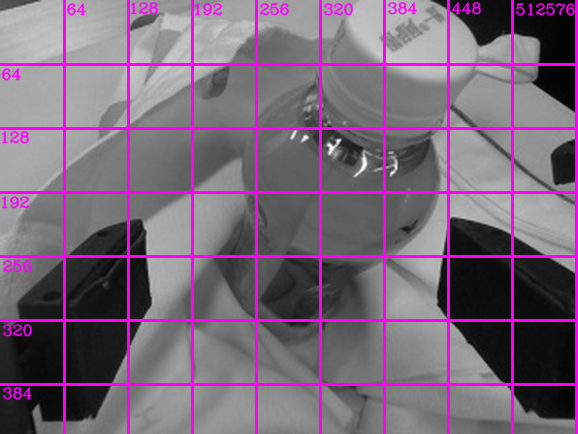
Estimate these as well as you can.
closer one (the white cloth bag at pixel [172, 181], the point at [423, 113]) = point at [423, 113]
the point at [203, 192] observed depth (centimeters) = 16.8
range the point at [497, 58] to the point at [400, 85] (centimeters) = 18.6
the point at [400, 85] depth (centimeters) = 8.0
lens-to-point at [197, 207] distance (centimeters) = 16.4
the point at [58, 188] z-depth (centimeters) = 11.3
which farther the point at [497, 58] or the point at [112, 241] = point at [497, 58]
